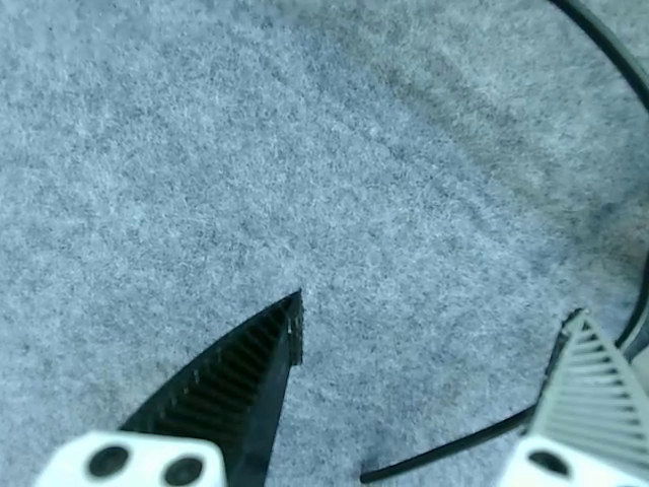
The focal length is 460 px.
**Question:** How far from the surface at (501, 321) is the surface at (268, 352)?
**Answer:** My estimate is 3.0 inches.

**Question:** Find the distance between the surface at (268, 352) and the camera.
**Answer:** 4.2 inches or so.

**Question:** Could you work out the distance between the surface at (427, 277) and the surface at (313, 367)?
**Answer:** 1.8 inches or so.

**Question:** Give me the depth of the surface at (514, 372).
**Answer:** Roughly 5.6 inches.

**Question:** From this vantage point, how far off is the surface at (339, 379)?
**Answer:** The depth is 5.8 inches.

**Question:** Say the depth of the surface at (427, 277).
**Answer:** I'd estimate 5.6 inches.

